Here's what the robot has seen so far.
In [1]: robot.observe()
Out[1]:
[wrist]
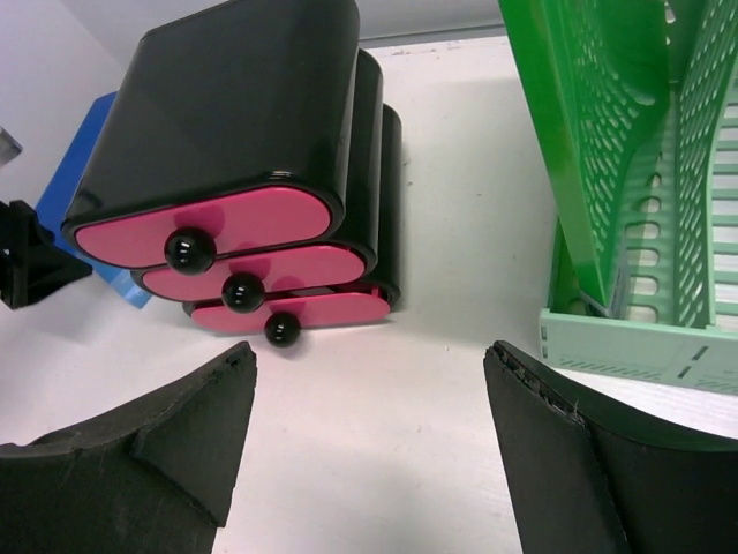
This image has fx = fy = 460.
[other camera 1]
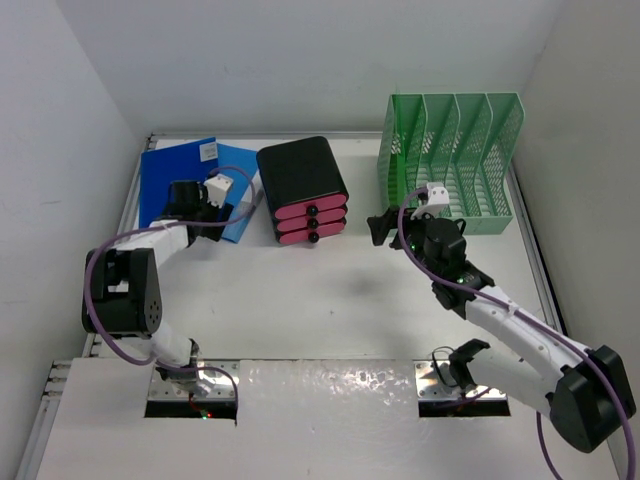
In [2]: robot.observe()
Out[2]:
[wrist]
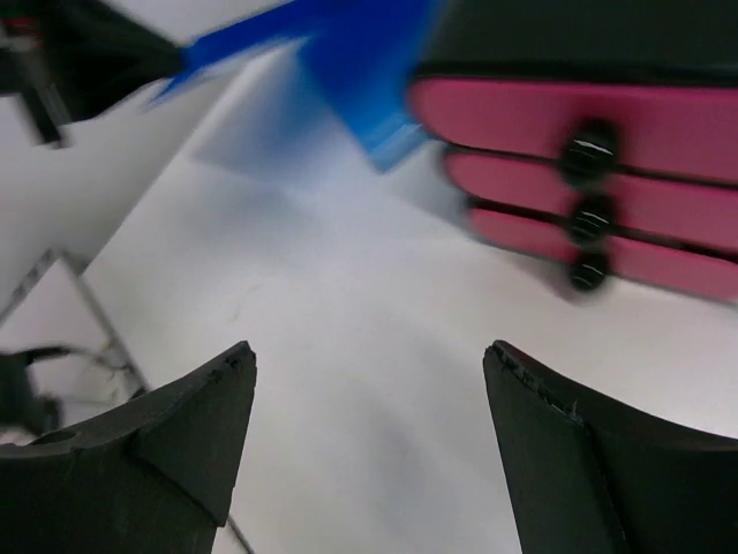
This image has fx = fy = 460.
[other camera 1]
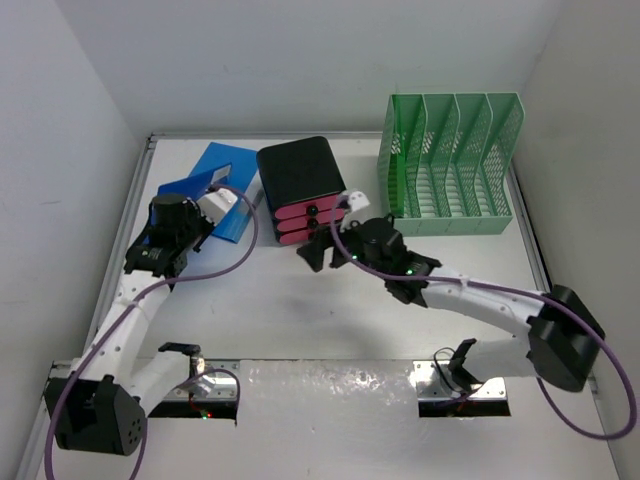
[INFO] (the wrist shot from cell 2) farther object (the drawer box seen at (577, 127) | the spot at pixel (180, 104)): the spot at pixel (180, 104)
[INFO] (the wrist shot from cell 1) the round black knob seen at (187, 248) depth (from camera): 27.1 cm
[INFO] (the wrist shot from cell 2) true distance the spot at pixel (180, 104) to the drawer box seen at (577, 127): 62.6 cm
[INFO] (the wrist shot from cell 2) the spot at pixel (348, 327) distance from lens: 38.2 cm
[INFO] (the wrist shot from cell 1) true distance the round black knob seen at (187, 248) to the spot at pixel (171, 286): 9.5 cm
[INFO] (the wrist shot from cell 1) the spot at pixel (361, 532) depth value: 31.1 cm
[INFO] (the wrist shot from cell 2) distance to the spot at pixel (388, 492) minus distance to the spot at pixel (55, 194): -29.2 cm
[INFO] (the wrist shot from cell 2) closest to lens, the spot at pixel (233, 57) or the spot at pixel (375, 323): the spot at pixel (233, 57)
